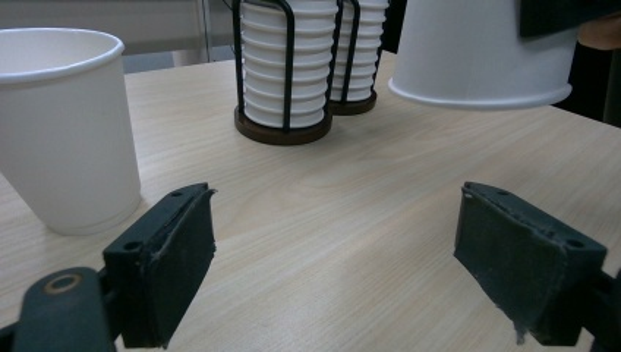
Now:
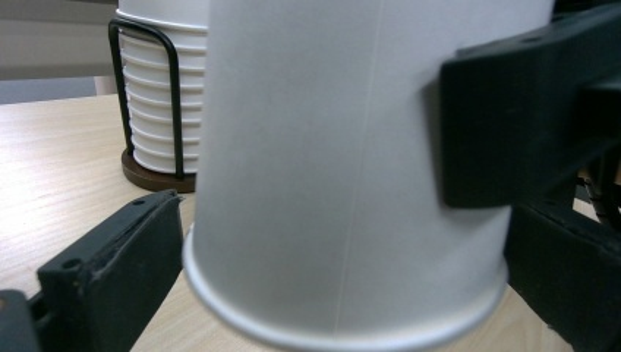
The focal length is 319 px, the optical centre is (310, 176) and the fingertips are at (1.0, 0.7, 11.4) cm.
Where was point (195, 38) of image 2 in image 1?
[307, 3]
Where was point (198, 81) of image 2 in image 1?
[309, 42]
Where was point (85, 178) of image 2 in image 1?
[206, 131]
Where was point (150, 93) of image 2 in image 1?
[266, 54]
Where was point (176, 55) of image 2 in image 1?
[293, 18]
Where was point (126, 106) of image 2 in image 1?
[241, 68]
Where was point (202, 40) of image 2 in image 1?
[314, 4]
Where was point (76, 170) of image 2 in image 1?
[197, 126]
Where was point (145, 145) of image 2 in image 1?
[258, 102]
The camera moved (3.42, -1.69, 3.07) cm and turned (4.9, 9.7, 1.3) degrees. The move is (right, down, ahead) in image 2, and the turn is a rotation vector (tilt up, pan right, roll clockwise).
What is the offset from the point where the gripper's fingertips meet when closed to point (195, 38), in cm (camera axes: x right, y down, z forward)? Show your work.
Match in image 1: (307, 3)
Lens distortion: small
Corrected for the turn = (307, 3) rotated by (-4.9, -9.7, -1.3) degrees = (250, 35)
Disparity in x = 250 - 195 = 55 px
Pixels from centre = 250 - 310 = -60 px
Depth = (focal length · move right - pixels from centre · move ahead) / disparity = (319 · 3.42 - (-60) · 3.07) / 55 = (1090.98 - (-184.2)) / 55 = 1275.18 / 55 = 23.2 cm
Right of the camera = (x - centre x) · depth / focal length = (195 - 310) · 23.2 / 319 = -8.4 cm
Down from the camera = (y - centre y) · depth / focal length = (38 - 176) · 23.2 / 319 = -10.0 cm
Offset = (right, down, depth) - fingertips = (-8.4, -10.0, 23.2) - (1.0, 0.7, 11.4) = (-9.4, -10.7, 11.8) cm
Between the fingers? no
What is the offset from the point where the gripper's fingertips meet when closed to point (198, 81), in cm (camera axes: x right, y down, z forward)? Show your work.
Match in image 1: (309, 42)
Lens distortion: small
Corrected for the turn = (309, 42) rotated by (-4.9, -9.7, -1.3) degrees = (253, 72)
Disparity in x = 253 - 198 = 55 px
Pixels from centre = 253 - 310 = -57 px
Depth = (focal length · move right - pixels from centre · move ahead) / disparity = (319 · 3.42 - (-57) · 3.07) / 55 = (1090.98 - (-174.99)) / 55 = 1265.97 / 55 = 23.0 cm
Right of the camera = (x - centre x) · depth / focal length = (198 - 310) · 23.0 / 319 = -8.1 cm
Down from the camera = (y - centre y) · depth / focal length = (81 - 176) · 23.0 / 319 = -6.8 cm
Offset = (right, down, depth) - fingertips = (-8.1, -6.8, 23.0) - (1.0, 0.7, 11.4) = (-9.1, -7.5, 11.6) cm
Between the fingers? no
